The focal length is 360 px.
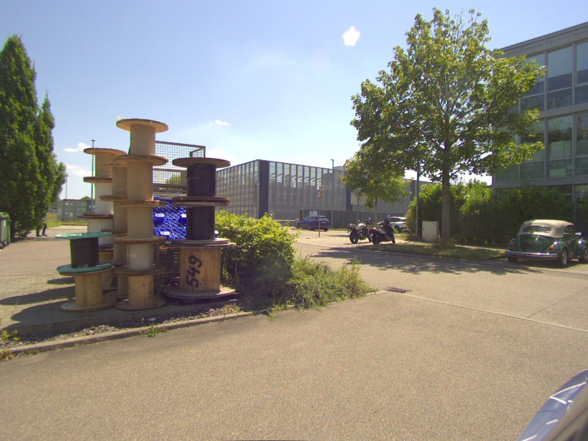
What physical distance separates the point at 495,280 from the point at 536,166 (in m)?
15.6

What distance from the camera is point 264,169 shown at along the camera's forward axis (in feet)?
167

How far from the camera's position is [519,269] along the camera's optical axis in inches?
436

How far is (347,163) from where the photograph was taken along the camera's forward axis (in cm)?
2823

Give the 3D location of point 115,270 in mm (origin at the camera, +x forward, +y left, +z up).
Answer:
(5447, 2743, -742)

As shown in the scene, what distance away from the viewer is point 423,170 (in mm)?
17503

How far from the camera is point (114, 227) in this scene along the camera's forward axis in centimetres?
617

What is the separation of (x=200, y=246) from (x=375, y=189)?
2165cm

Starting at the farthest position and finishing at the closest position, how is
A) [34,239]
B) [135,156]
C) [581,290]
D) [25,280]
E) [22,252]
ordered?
[34,239] > [22,252] > [581,290] > [25,280] > [135,156]

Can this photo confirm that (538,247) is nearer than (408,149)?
Yes

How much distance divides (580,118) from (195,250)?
23480mm

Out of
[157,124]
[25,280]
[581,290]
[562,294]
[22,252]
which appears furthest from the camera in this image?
[22,252]

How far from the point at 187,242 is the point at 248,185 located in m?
47.4

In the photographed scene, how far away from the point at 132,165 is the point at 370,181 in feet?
72.5

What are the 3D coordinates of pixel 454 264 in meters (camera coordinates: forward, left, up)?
(11.77, -4.99, -1.30)

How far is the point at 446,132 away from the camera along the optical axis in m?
15.0

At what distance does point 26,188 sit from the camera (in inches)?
626

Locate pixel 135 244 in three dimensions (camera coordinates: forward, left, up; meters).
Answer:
(5.51, 2.47, -0.36)

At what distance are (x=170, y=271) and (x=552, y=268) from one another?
10.9 metres

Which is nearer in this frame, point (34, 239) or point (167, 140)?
point (167, 140)

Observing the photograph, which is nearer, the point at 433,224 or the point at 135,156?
the point at 135,156

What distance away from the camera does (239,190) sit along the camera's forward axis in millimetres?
54841

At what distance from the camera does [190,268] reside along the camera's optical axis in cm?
592
